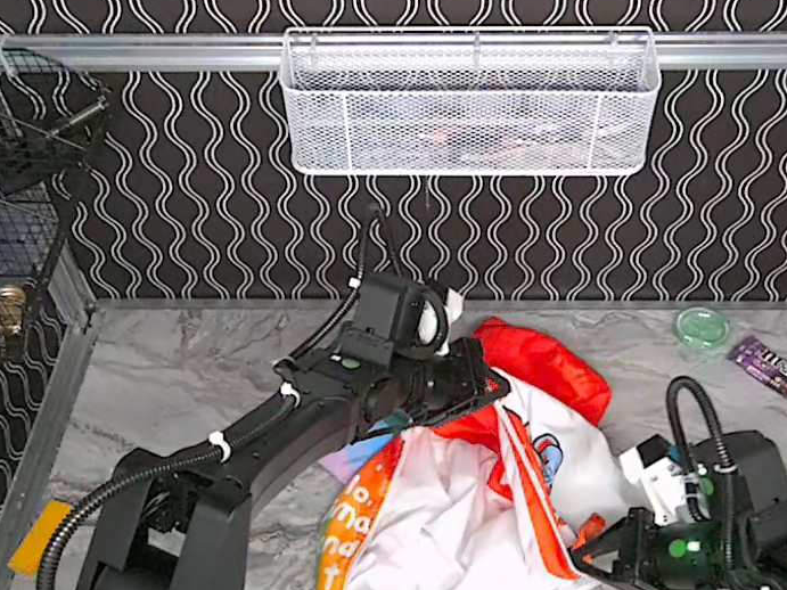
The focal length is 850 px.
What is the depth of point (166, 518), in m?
0.577
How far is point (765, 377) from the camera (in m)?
1.128
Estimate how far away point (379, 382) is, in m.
0.732
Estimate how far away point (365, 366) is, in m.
0.734
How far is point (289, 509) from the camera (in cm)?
101.5
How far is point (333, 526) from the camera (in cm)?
97.5
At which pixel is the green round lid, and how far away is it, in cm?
(706, 334), 117.8 cm
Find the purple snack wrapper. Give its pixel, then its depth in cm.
(749, 352), 115.0 cm
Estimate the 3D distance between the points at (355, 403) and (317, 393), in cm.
3.5
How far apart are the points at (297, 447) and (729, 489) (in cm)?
33.2
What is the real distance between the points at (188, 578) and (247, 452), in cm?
9.5
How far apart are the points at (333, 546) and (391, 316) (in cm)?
31.3
